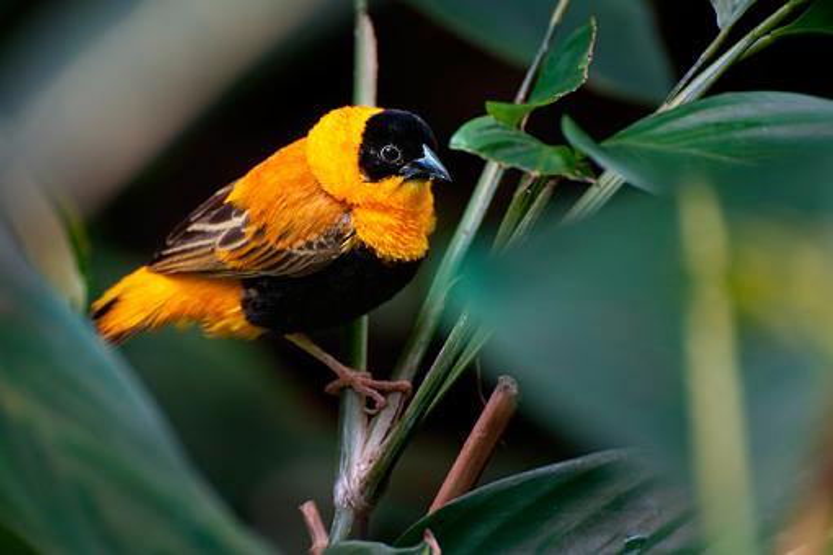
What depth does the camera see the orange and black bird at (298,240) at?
Roughly 59 centimeters.
